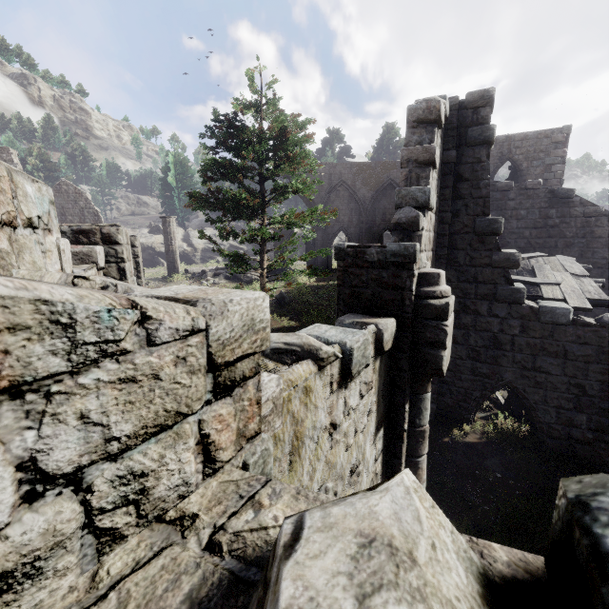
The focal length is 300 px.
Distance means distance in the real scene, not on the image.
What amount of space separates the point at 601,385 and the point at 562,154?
17.4m

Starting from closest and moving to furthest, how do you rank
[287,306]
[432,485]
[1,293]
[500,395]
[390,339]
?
[1,293]
[390,339]
[432,485]
[500,395]
[287,306]

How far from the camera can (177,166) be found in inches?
1576

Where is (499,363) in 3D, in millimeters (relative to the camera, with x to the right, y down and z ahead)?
(5707, 1716, 8930)

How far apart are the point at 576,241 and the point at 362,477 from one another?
16.9 meters

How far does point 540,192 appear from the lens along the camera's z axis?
14.9m

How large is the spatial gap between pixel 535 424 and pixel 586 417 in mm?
1197

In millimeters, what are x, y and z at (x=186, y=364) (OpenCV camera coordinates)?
(-446, 229, 1155)

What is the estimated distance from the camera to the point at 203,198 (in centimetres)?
1257

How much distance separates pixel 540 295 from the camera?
8.98m

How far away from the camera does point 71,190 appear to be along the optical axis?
21.6 m

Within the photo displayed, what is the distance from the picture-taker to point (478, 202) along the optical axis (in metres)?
8.55

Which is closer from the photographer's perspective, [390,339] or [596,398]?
[390,339]

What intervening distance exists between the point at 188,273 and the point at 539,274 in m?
24.3

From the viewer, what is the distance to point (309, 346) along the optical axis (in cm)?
278

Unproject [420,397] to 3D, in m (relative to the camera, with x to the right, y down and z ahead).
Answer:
(2.02, 1.62, 5.32)

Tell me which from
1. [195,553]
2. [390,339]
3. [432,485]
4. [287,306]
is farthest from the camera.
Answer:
[287,306]

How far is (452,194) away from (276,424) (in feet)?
29.6

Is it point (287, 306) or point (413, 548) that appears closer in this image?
point (413, 548)

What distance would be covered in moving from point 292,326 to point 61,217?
18.8m

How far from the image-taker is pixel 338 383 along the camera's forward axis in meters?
3.25

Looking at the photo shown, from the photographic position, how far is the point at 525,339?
8.50 meters

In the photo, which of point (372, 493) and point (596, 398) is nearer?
point (372, 493)
